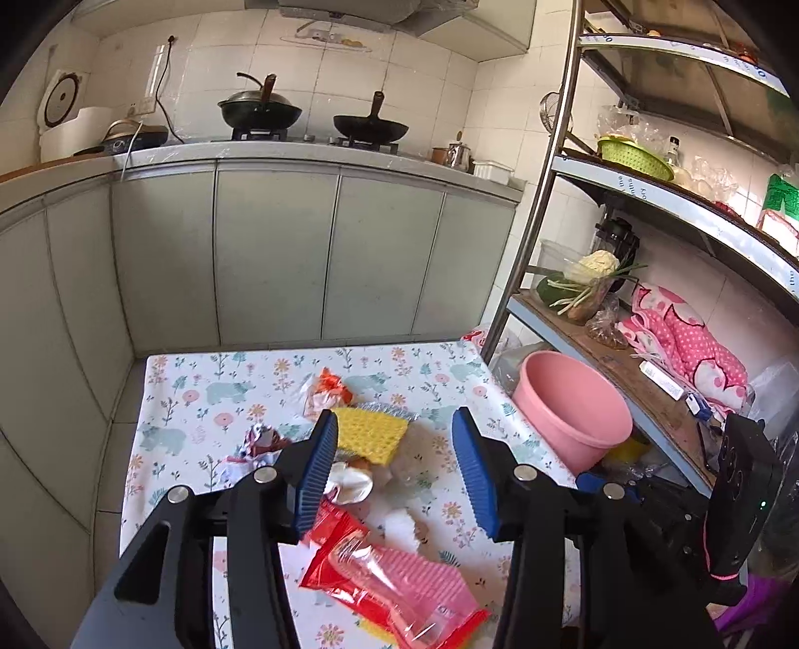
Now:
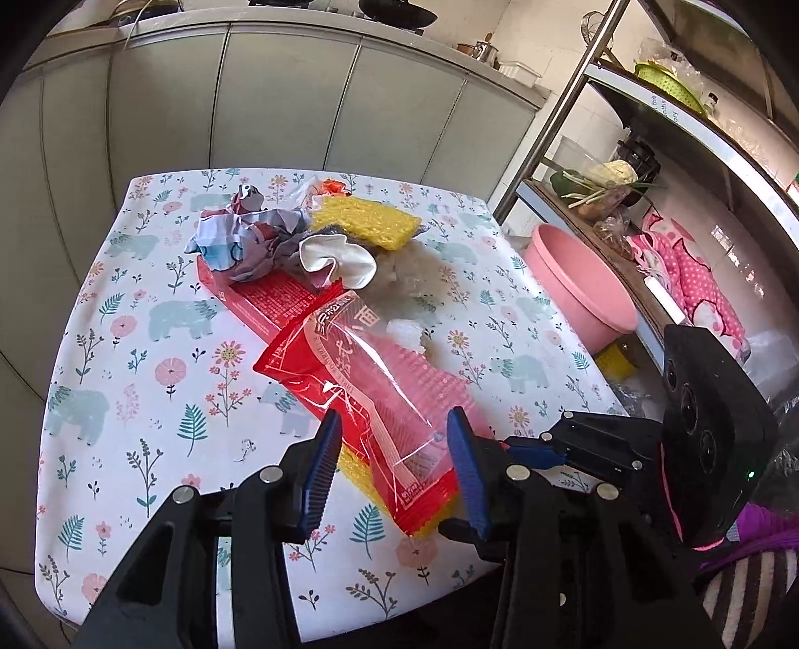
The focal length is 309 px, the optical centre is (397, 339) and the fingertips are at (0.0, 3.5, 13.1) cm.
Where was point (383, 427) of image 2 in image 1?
[400, 618]
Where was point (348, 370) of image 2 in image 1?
[368, 581]
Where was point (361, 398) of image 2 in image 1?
[381, 598]
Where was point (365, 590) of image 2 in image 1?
out of view
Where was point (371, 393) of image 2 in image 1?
[388, 593]
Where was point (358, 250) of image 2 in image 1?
[356, 471]
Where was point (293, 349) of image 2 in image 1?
[325, 572]
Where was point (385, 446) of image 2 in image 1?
[403, 629]
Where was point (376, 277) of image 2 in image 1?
[374, 484]
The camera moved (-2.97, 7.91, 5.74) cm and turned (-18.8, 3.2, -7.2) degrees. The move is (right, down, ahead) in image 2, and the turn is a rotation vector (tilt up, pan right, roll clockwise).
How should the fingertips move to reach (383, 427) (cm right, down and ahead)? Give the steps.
Same point in image 1: (400, 618)
Lens distortion: too large to triangulate
Depth ≈ 14.2 cm
Right of the camera ≈ -0.7 cm
Down from the camera ≈ 4.2 cm
Offset = (right, down, depth) − fingertips = (-0.7, 4.2, 14.2) − (0.0, 3.5, 13.1) = (-0.7, 0.7, 1.1) cm
Between the fingers? maybe
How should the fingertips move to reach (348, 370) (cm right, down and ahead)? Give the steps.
Same point in image 1: (368, 581)
Lens distortion: too large to triangulate
Depth ≈ 15.5 cm
Right of the camera = (x − centre x) × depth ÷ focal length = (348 − 397) × 15.5 ÷ 309 = -2.5 cm
Down from the camera = (y − centre y) × depth ÷ focal length = (370 − 339) × 15.5 ÷ 309 = 1.6 cm
Offset = (right, down, depth) − fingertips = (-2.5, 1.6, 15.5) − (0.0, 3.5, 13.1) = (-2.5, -1.9, 2.4) cm
Between the fingers? no
